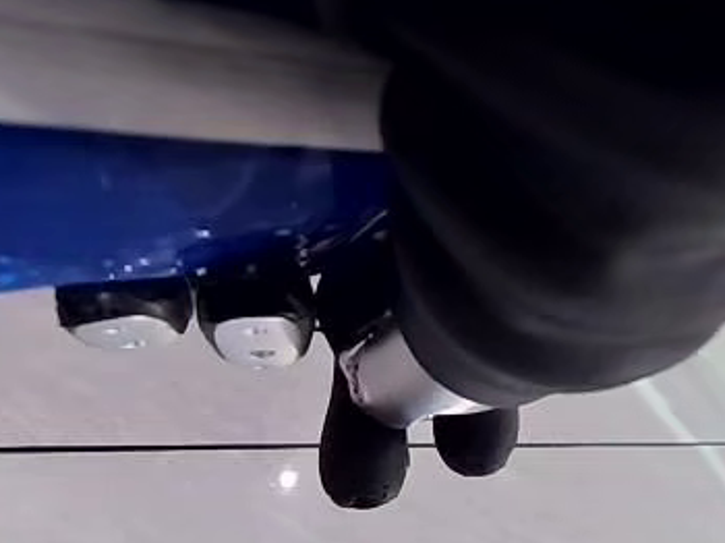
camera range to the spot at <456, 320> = 3.2 in
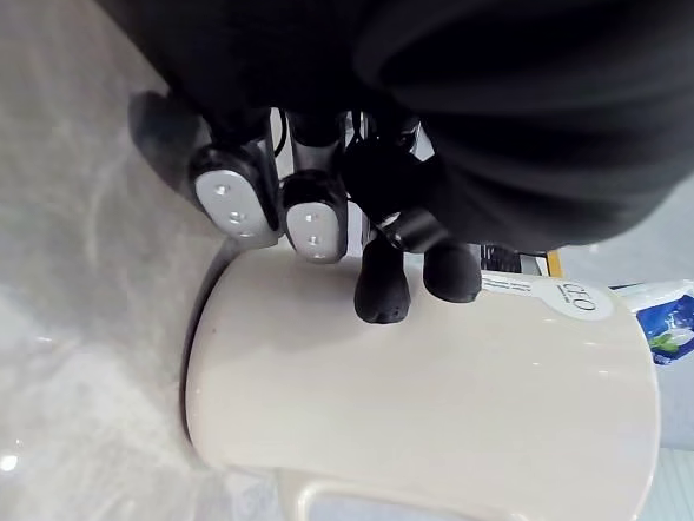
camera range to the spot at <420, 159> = 3.4 in
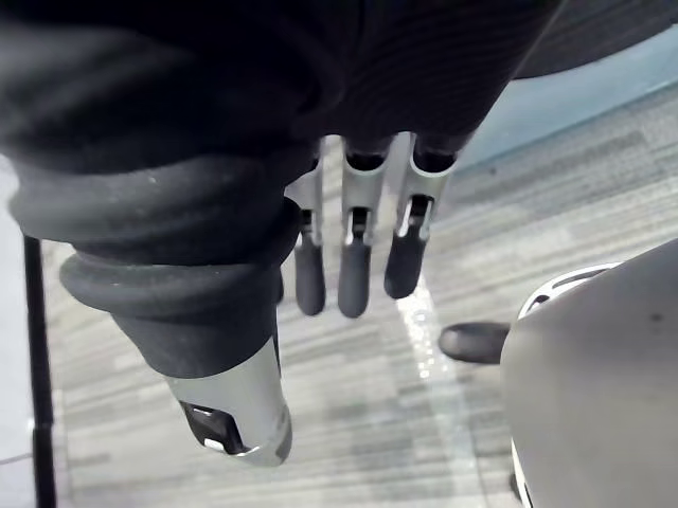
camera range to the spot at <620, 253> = 18.7 in
